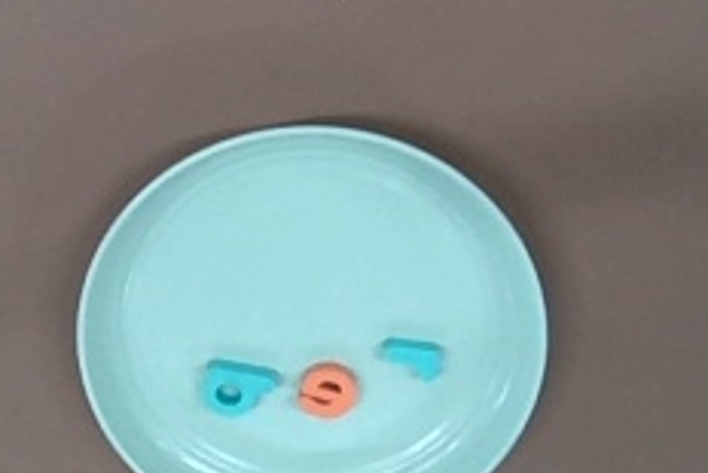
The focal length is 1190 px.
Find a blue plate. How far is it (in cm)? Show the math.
Pixel: (285, 251)
Endpoints: (77, 334), (544, 334)
Size in pixels = 544 - 77 = 467 px
Actual size ≈ 19.7 cm
Distance from the camera = focal length * actual size / size in pixels = 1190 * 19.7 / 467 = 50.2 cm
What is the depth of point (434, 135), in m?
0.488
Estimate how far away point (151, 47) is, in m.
0.481
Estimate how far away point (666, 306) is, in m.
0.509
